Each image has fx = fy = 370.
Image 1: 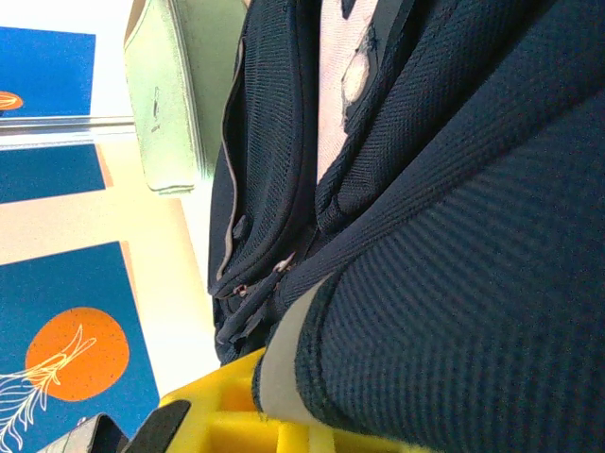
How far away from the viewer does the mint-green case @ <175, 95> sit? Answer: Looks like 406 millimeters.
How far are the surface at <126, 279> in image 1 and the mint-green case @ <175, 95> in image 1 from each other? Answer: Estimated: 454 millimeters.
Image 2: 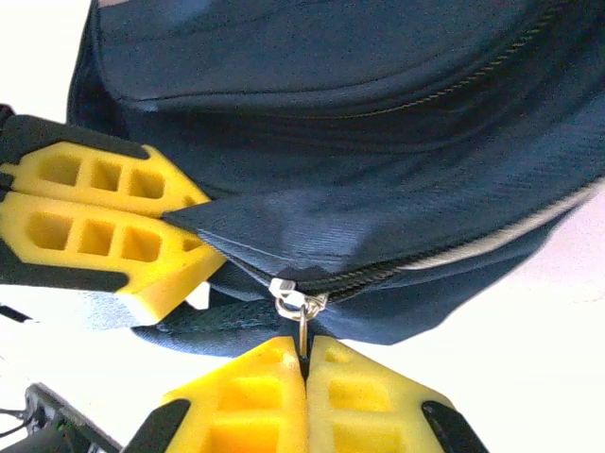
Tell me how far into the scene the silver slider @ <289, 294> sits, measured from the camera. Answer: 94 millimeters from the camera.
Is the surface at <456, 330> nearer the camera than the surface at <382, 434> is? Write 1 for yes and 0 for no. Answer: 0
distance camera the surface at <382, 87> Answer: Around 120 millimeters.
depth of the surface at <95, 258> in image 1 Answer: That's 705 millimeters.
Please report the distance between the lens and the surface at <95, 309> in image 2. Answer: It's roughly 108 millimeters from the lens.
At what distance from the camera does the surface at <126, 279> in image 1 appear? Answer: Approximately 725 millimeters.
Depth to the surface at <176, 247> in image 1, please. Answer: Depth: 783 millimeters.
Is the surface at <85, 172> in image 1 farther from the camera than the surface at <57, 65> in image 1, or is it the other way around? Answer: It would be the surface at <85, 172> in image 1.
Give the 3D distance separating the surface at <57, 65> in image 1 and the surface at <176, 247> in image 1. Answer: Close to 382 millimeters.
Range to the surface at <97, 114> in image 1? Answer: It's about 723 millimeters away.
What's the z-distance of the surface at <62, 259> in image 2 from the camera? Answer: Somewhere near 97 millimeters.
